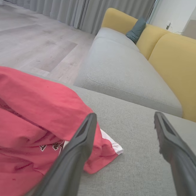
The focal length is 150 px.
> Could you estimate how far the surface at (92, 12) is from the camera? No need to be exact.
11 feet.
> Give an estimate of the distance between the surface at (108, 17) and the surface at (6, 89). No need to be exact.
9 feet.
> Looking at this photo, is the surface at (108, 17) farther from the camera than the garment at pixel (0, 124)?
Yes.
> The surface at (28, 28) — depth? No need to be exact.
7 feet.
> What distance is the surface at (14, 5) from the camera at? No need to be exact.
11 feet.
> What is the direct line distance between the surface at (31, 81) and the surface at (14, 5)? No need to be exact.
13 feet.
